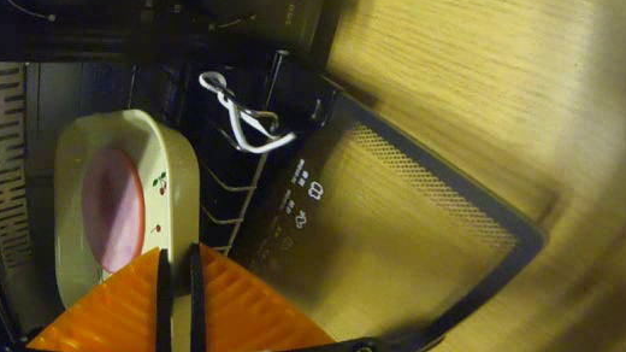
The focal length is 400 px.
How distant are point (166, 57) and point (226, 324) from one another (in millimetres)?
114

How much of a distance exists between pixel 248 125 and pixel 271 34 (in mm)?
49

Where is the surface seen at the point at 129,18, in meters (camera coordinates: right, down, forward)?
(-0.063, -0.062, 0.113)

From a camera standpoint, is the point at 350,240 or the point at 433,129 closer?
the point at 433,129

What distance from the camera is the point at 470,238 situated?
0.488 feet

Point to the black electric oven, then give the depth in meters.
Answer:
(74, 46), 0.107 meters

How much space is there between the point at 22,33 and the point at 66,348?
0.112 metres

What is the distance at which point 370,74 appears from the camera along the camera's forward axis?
0.187 meters

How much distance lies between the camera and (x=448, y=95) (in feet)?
0.523

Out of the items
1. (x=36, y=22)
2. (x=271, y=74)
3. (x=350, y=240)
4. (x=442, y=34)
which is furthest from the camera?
(x=350, y=240)

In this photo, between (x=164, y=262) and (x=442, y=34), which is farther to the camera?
(x=442, y=34)

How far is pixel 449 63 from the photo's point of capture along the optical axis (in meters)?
0.155

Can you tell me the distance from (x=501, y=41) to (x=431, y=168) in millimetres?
65

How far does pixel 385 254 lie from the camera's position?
0.191 m

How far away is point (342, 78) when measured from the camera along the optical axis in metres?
0.200

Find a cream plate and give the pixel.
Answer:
(74,179)

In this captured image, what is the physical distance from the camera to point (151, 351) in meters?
0.082

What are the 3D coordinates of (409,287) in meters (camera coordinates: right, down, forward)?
(0.051, 0.063, 0.182)

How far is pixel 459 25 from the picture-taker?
14.6 centimetres
